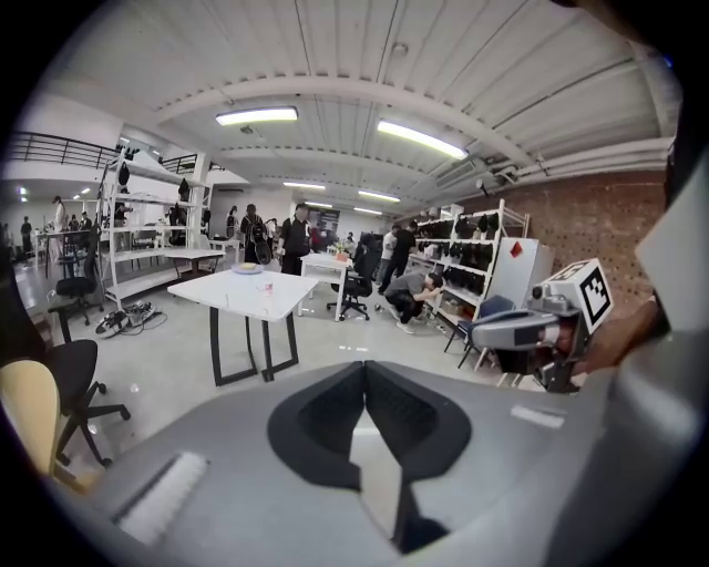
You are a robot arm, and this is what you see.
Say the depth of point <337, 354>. 1.55 metres.
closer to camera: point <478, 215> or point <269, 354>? Point <269, 354>.
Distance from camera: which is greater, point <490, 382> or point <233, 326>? Point <233, 326>.
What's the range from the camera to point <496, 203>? 2.24 metres.
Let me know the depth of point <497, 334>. 0.15 metres.
